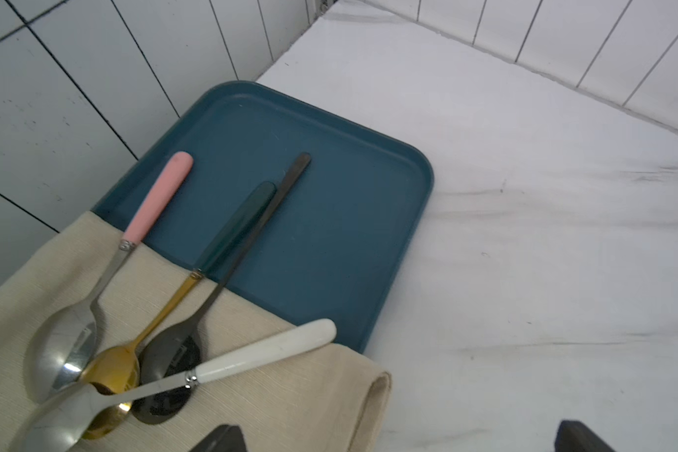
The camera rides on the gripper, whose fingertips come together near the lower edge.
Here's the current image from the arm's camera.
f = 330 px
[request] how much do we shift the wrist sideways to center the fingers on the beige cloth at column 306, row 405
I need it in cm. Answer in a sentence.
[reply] The horizontal offset in the image from the tool tip to the beige cloth at column 306, row 405 is 5 centimeters to the left.
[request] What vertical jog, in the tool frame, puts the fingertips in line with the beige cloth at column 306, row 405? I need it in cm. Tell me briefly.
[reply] Go 9 centimeters down.
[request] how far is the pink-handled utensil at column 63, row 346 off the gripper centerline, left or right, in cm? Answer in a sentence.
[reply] The arm's lateral step to align the jaws with the pink-handled utensil at column 63, row 346 is 20 centimeters to the left.
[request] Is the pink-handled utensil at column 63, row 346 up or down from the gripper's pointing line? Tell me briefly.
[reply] It's down.
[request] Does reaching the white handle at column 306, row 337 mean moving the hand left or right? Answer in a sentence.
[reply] Relative to the end effector, the white handle at column 306, row 337 falls on the left.
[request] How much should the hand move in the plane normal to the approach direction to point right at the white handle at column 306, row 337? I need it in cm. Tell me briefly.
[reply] Move 5 centimeters to the left and 6 centimeters down.
